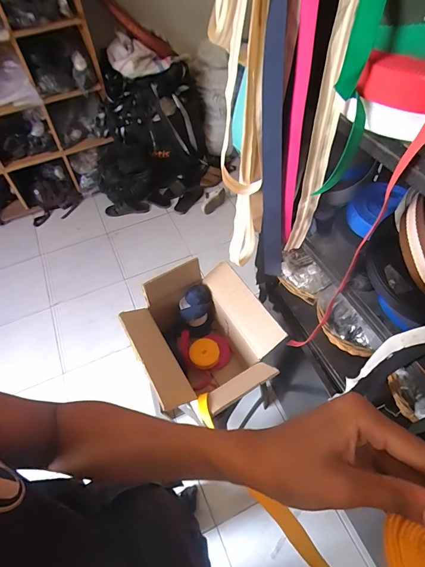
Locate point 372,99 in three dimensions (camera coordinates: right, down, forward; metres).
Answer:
(0.186, -0.213, 0.392)

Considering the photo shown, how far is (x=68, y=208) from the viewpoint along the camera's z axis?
2.13 metres

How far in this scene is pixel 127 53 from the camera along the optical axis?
1730 millimetres

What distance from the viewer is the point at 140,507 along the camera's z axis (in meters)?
0.43

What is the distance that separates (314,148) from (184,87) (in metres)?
1.79

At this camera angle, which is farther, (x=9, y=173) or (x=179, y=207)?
(x=179, y=207)

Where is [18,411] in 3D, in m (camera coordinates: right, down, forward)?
(-0.184, 0.121, 0.321)

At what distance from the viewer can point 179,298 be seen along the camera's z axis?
0.98 metres

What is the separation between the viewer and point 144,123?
1888mm

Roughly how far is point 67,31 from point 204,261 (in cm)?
124.4

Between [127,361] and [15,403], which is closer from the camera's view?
[15,403]

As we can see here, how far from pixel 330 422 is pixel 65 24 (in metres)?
1.81

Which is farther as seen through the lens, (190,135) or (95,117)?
(190,135)

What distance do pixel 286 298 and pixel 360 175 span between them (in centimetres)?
37.8

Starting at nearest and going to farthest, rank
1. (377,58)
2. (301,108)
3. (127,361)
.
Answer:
(377,58) → (301,108) → (127,361)

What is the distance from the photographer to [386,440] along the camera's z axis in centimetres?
20.3

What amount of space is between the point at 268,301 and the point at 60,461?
2.558ft

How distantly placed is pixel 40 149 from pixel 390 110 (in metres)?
1.95

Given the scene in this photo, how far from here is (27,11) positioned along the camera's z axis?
122.3 cm

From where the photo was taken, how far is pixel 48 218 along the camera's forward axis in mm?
2079

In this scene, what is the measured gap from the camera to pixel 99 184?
2065 millimetres

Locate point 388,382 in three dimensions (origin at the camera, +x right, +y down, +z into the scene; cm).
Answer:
(34.6, 19.4, 66.5)

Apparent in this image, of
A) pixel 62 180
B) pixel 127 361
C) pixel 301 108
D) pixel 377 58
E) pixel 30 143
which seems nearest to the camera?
pixel 377 58
